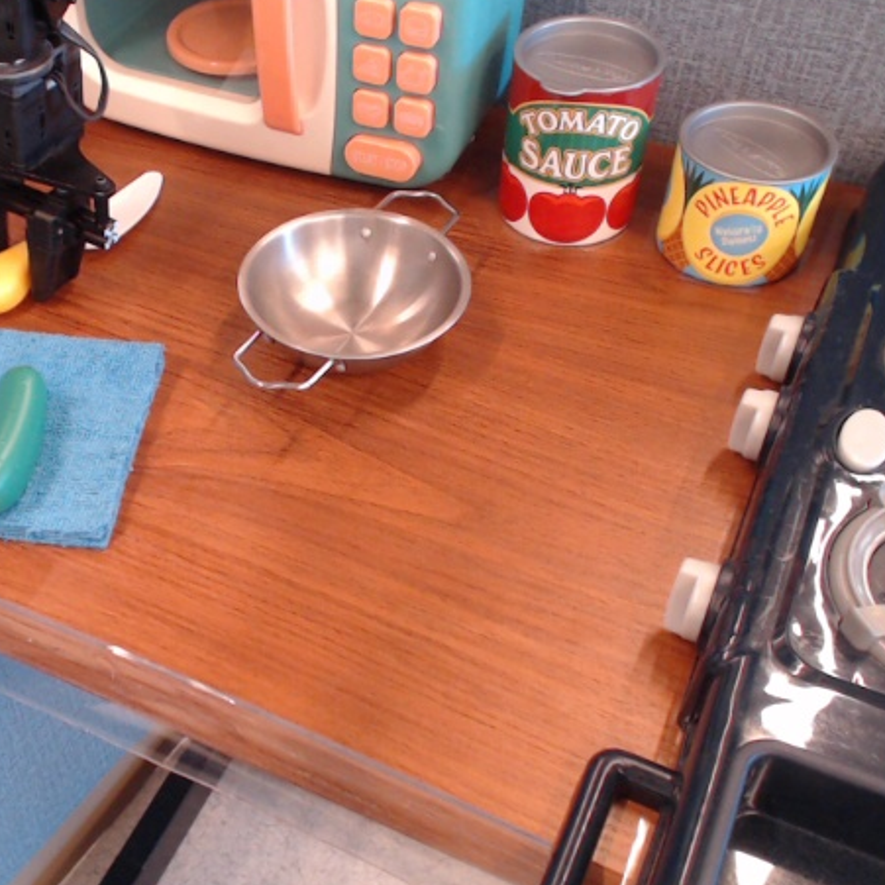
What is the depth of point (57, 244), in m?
0.512
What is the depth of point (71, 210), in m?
0.510
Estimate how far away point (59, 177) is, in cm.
49.9
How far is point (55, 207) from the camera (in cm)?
50.8
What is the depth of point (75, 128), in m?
0.523
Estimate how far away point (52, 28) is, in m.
0.472
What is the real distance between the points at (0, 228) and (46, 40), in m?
0.103
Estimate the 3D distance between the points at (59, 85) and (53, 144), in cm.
2.6
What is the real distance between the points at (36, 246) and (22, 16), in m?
0.099
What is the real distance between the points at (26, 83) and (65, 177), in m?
0.041
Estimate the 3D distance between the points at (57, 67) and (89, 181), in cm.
4.8
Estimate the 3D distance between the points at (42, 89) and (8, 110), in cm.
1.8
